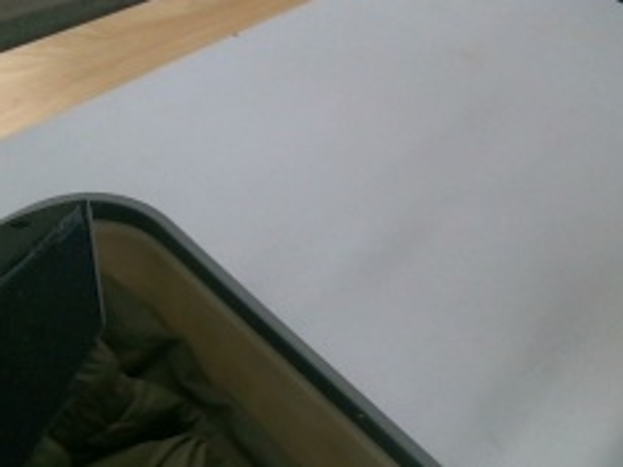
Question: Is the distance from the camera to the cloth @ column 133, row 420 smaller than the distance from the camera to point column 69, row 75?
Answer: yes

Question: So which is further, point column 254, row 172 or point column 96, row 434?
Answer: point column 254, row 172

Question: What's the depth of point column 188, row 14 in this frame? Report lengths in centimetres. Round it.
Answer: 50

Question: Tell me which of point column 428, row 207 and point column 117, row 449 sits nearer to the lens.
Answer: point column 117, row 449

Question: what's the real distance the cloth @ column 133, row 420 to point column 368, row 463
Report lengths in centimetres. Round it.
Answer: 11

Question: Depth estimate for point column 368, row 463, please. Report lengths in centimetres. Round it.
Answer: 19

